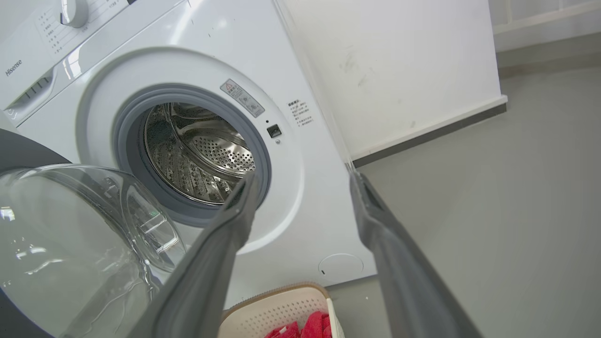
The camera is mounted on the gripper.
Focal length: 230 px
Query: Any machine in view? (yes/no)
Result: Yes.
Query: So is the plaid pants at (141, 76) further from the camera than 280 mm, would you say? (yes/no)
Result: Not in view.
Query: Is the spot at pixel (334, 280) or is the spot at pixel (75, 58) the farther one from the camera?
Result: spot at pixel (334, 280)
